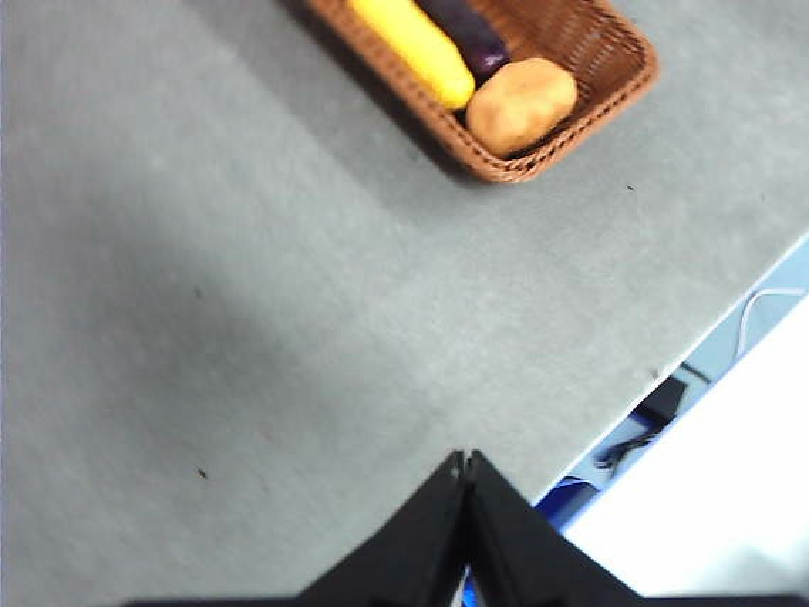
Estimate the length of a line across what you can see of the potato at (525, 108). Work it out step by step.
Actual span ≈ 5.5 cm
Endpoints: (495, 75), (546, 131)
Span in pixels = √((546 − 495)² + (131 − 75)²) = 76 px
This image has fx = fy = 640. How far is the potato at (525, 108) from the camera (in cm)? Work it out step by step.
Distance = focal length × actual span / span in pixels = 640 × 5.5 / 76 = 46.3 cm
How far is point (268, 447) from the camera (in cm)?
40.8
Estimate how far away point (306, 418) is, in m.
0.419
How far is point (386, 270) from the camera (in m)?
0.466
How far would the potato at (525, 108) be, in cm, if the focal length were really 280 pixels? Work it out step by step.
Distance = focal length × actual span / span in pixels = 280 × 5.5 / 76 = 20.3 cm
